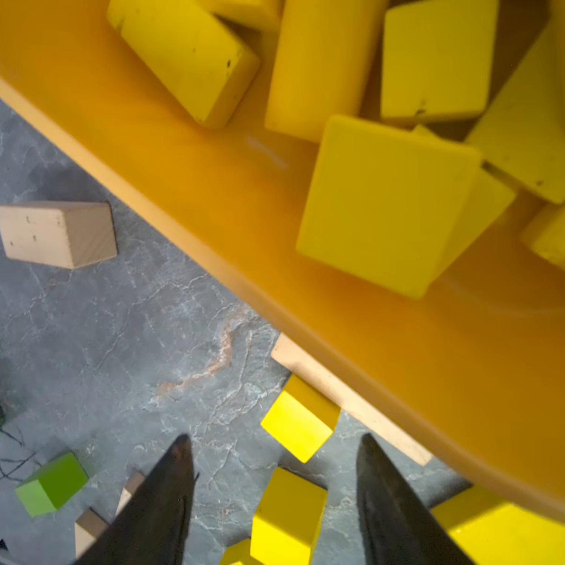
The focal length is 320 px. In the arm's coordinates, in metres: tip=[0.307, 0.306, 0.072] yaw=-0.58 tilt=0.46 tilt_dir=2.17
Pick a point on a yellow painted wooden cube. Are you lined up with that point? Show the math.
Yellow painted wooden cube: pixel (287, 513)
Going straight down, the gripper lands at: (319, 371)
Offset right in the image ≈ -0.011 m
Offset up in the image ≈ -0.075 m
Image right, in the arm's axes = (cos(yaw), sin(yaw)) = (cos(-0.58), sin(-0.58)) = (0.836, -0.548)
Image up, in the arm's axes = (-sin(yaw), cos(yaw)) = (0.548, 0.836)
Move = offset right × image right + offset up × image up = -0.011 × (0.836, -0.548) + (-0.075) × (0.548, 0.836) = (-0.050, -0.057) m
Target = tip + move = (0.307, 0.306) + (-0.050, -0.057) = (0.257, 0.249) m
Distance to move = √((-0.050)² + (-0.057)²) = 0.076 m
Lined up (within 0.02 m)? 0.076 ≥ 0.02, so no
